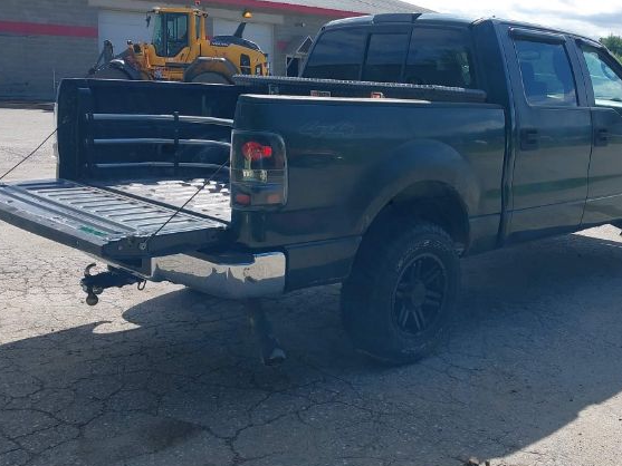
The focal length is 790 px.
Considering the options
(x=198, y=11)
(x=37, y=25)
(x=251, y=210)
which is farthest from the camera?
(x=37, y=25)

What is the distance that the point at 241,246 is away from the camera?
13.0 ft

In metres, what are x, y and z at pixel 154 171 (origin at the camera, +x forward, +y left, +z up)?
(5.70, 1.11, 0.44)

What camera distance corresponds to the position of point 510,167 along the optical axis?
5.27 m

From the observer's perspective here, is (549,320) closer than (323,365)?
No

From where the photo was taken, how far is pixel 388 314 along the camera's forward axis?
453 centimetres

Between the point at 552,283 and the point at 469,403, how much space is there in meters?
2.78

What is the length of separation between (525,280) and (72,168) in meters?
3.87

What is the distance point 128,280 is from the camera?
16.0ft

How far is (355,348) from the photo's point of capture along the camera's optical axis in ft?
15.3

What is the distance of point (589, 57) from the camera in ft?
20.4

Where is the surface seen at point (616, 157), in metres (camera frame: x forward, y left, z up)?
(6.34, -2.50, 0.61)

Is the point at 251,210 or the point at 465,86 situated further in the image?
the point at 465,86

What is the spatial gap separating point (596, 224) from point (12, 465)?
4.75 m

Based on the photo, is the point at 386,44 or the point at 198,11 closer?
the point at 386,44

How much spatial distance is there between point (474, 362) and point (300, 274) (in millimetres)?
1453

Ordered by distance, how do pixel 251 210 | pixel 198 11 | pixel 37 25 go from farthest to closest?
pixel 37 25 > pixel 198 11 > pixel 251 210

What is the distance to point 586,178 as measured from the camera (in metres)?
6.05

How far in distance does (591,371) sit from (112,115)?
3.46 m

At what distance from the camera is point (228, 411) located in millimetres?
4157

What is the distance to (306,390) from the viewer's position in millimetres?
4444

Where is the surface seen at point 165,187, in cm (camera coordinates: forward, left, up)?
(526, 95, 30)

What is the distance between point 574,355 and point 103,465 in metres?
3.04
